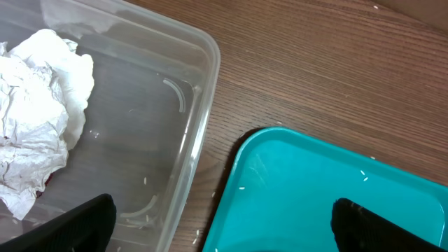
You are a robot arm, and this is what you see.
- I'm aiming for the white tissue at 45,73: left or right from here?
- With the gripper as reference, the white tissue at 45,73 sits to the left.
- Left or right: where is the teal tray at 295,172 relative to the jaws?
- To reach the teal tray at 295,172, the hand has to go right.
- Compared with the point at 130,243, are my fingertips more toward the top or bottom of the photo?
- The fingertips are closer to the top edge than the point at 130,243.
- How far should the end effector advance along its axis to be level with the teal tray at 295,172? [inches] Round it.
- For the fingertips to be even with the teal tray at 295,172, the arm must advance 6 inches.
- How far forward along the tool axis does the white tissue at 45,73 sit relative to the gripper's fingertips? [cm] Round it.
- The approach-axis offset between the TCP and the white tissue at 45,73 is 11 centimetres.
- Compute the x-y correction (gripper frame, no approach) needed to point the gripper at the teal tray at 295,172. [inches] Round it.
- To center the teal tray at 295,172 on the tool axis, the gripper moves 3 inches to the right and 4 inches down.
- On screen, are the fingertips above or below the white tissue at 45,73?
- In the shot, the fingertips are below the white tissue at 45,73.
